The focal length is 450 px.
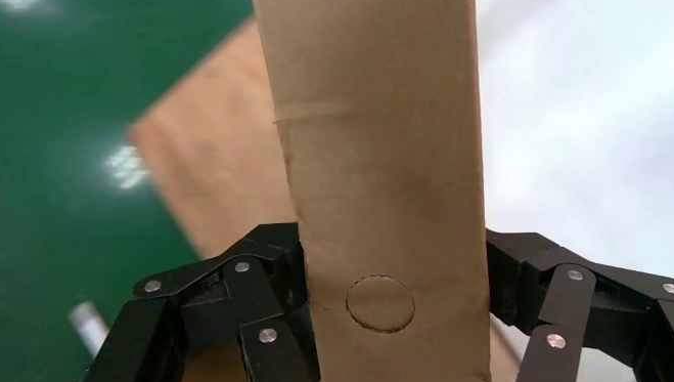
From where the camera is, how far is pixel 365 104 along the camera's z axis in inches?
4.54

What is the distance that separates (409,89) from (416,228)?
38 millimetres

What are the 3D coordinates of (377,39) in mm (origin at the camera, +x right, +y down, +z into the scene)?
(10, -37, 110)

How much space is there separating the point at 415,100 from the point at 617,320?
0.07 metres

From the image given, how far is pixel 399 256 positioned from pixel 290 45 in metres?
0.06

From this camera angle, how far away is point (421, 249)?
0.412ft

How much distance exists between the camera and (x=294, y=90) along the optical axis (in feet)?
0.39

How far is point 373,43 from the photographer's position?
11.0cm

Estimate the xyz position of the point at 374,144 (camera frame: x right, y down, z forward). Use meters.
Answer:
(0.010, -0.012, 0.118)

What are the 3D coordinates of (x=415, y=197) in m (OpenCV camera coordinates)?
(0.022, 0.002, 0.121)

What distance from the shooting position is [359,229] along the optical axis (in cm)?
12.7

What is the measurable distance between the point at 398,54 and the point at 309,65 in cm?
2.3

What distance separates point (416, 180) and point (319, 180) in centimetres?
2.7

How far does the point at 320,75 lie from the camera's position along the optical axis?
0.12m

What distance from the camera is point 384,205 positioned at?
0.12 metres

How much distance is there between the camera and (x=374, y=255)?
128mm

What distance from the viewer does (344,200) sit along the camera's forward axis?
0.409 ft

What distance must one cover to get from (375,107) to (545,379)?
0.07m
